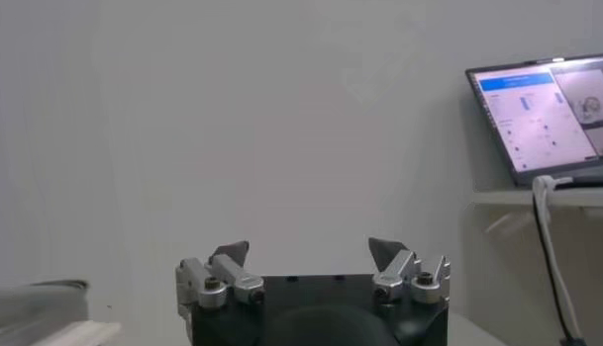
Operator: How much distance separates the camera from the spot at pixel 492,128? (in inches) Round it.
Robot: Approx. 23 in.
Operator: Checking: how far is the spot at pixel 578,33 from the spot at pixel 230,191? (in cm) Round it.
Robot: Approx. 79 cm.
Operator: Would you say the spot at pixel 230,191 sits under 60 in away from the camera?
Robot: Yes.
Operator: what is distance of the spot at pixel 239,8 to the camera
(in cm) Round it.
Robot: Approx. 60 cm.
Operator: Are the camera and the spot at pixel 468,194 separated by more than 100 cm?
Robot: No.
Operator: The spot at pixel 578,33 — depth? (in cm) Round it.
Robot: Approx. 69 cm.
